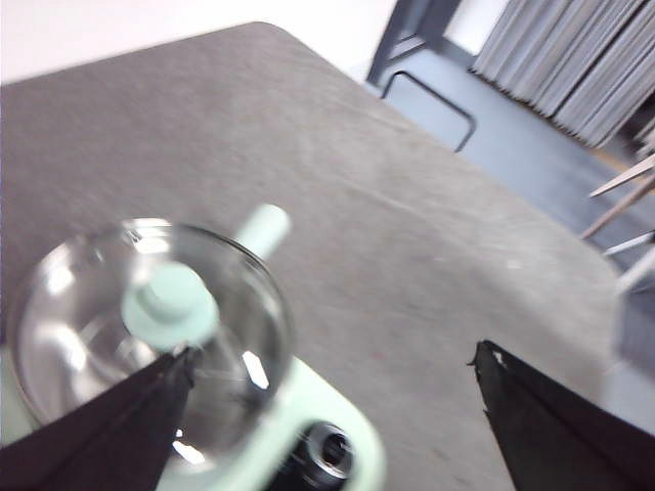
**Question:** Does the spot at pixel [295, 48] or the green knob at [169, 304] sit farther from the camera?
**Answer:** spot at pixel [295, 48]

**Question:** Is the lid at [82, 307] out past 110 millimetres from the camera?
**Answer:** Yes

**Question:** Can you measure the lid at [82, 307] to the green knob at [169, 304]? Report lengths in mm.
**Answer:** 69

**Question:** What's the distance to the spot at pixel [321, 332] from the camera position? Report lengths in mm.
**Answer:** 488

